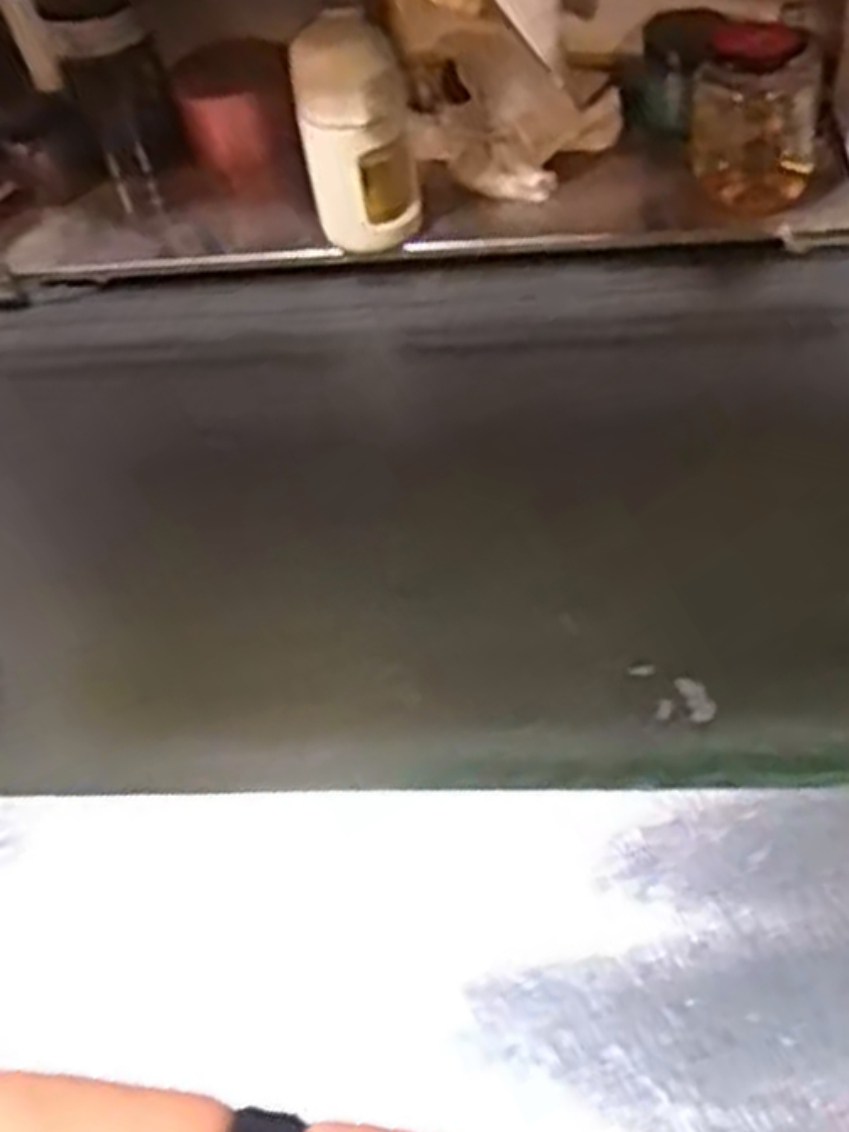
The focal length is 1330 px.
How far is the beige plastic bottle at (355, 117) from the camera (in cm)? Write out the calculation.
Endpoints: (336, 9), (377, 256)
Real size: about 18.0 cm
Size in the image = sqrt((377 - 336)^2 + (256 - 9)^2) = 250 px
Depth = focal length * real size / size in the image = 1330 * 18.0 / 250 = 95.8 cm
